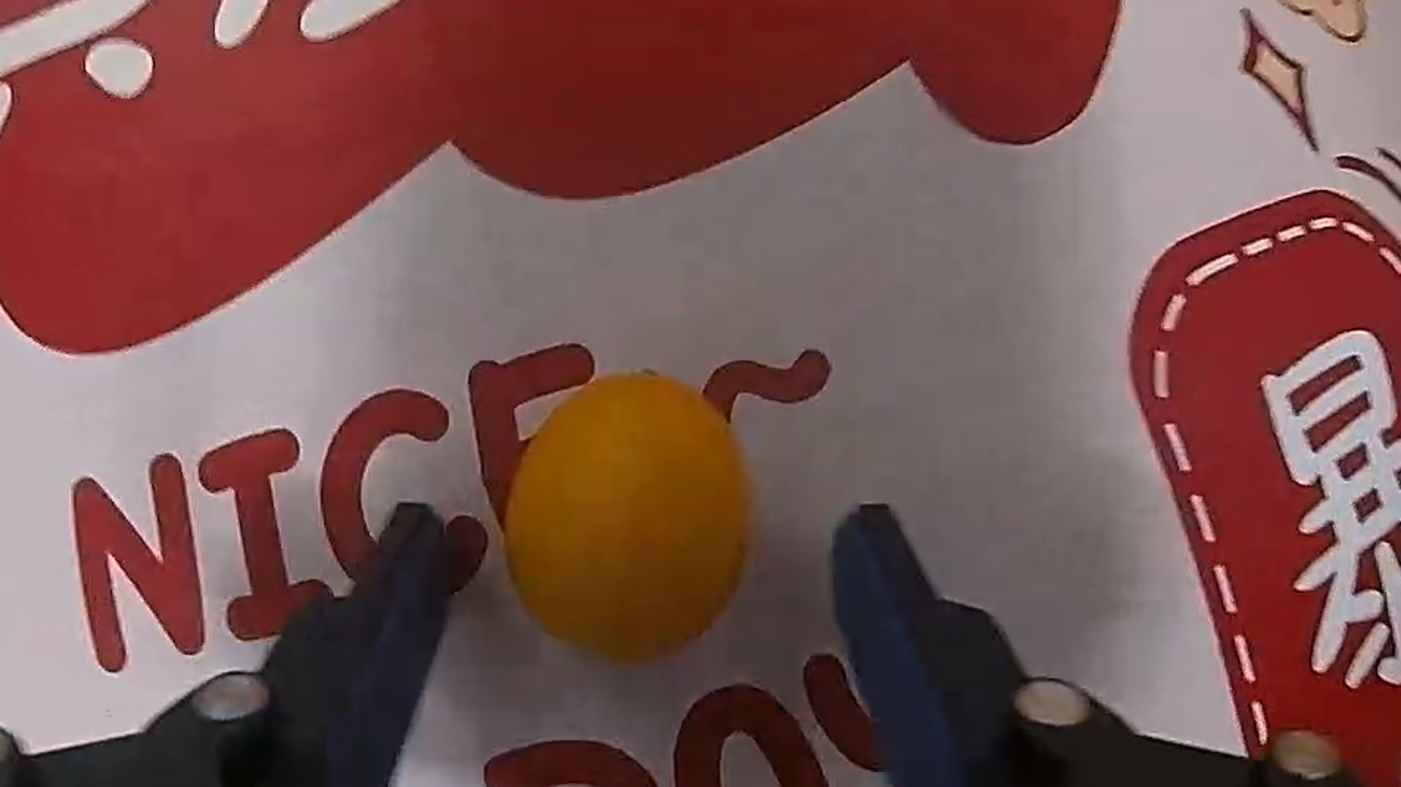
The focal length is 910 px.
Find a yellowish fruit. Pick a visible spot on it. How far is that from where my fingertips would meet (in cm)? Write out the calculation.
Where the fingertips would meet: at (627, 535), depth ≈ 13.1 cm
Yellowish fruit: at (630, 493), depth ≈ 10.4 cm
Ahead = object depth - fingertip depth = 10.4 - 13.1 = -2.7 cm
Right of the fingertips ≈ 0.0 cm
Down from the fingertips ≈ -1.2 cm
Distance = sqrt(ahead^2 + right^2 + down^2) = sqrt((-2.7)^2 + 0.0^2 + (-1.2)^2) = 3.0 cm
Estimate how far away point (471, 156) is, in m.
0.147
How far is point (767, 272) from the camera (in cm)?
14.1
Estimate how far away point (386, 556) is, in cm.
10.3
